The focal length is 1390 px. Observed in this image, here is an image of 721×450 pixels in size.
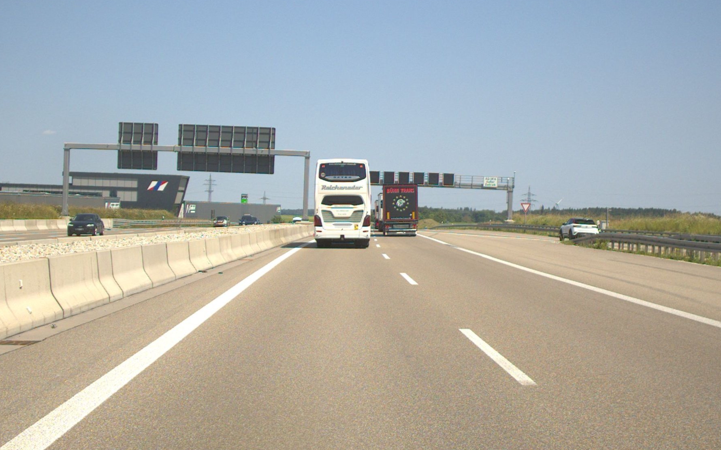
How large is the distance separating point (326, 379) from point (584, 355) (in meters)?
3.52

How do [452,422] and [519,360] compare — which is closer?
[452,422]

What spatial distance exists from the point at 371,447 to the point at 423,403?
84.1 inches

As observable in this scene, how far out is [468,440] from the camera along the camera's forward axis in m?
9.39

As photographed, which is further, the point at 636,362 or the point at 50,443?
the point at 636,362

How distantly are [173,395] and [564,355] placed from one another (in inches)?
202

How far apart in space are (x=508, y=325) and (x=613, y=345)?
3.05m

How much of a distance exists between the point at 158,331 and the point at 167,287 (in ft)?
31.8

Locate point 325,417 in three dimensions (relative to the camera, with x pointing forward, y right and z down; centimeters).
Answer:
(1034, -26, 143)

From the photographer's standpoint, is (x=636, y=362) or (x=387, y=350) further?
(x=387, y=350)

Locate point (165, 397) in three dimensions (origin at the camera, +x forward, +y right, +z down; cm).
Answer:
(1135, -160, 140)

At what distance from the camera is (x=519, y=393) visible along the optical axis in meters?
11.8

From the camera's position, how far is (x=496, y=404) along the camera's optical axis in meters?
11.1

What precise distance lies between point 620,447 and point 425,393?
2.83 metres

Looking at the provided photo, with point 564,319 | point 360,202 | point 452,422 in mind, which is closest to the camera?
point 452,422

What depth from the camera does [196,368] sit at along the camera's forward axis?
13.6m

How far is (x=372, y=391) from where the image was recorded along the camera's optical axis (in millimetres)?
11806

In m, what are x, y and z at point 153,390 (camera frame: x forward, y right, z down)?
(11.69, -1.74, 1.39)

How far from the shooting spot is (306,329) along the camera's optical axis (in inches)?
708

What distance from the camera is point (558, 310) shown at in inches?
867

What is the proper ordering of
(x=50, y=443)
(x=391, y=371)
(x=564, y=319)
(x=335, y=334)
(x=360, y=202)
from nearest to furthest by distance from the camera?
(x=50, y=443)
(x=391, y=371)
(x=335, y=334)
(x=564, y=319)
(x=360, y=202)

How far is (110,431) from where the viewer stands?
375 inches

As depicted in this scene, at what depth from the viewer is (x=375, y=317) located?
20.2 meters
